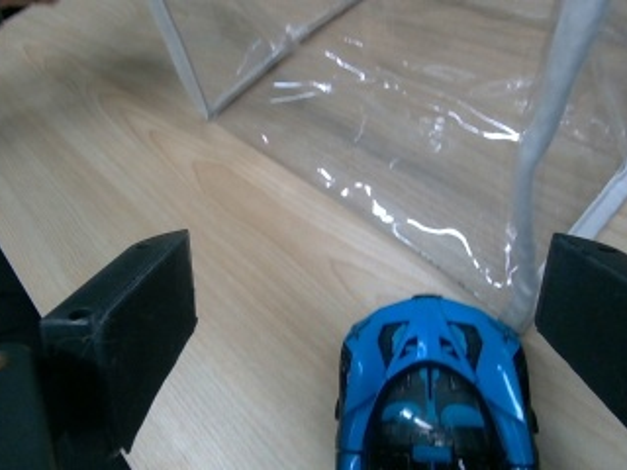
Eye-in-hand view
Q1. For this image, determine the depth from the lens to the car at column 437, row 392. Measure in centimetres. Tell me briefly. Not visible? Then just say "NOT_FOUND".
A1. About 14.7 cm from the camera.

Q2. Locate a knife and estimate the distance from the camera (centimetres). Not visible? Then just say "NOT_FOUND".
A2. NOT_FOUND

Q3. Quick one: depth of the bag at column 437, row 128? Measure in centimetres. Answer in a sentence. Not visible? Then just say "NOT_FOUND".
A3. It's roughly 24.9 cm from the lens.

